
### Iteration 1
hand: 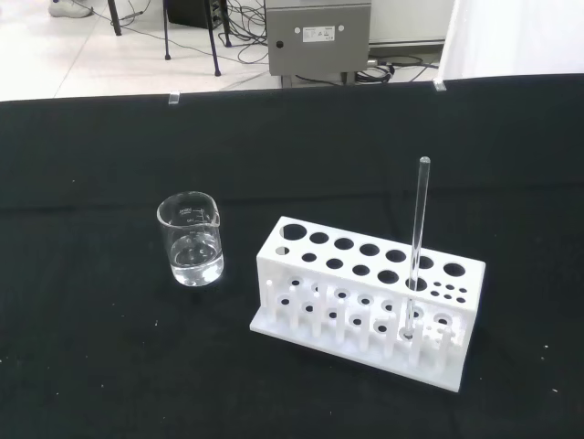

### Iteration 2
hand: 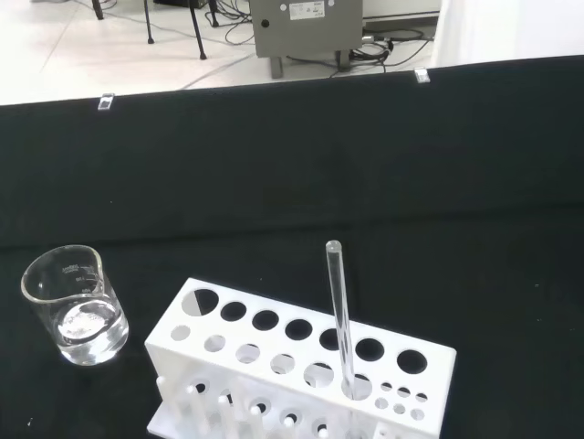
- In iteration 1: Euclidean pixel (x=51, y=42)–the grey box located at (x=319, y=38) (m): 1.60
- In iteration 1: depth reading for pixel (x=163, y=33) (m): 3.18
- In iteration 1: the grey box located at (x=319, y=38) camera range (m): 2.48
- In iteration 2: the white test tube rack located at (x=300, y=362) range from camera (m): 0.41
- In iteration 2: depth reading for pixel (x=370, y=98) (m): 0.85
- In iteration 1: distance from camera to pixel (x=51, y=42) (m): 3.12
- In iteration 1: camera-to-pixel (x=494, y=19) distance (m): 1.39
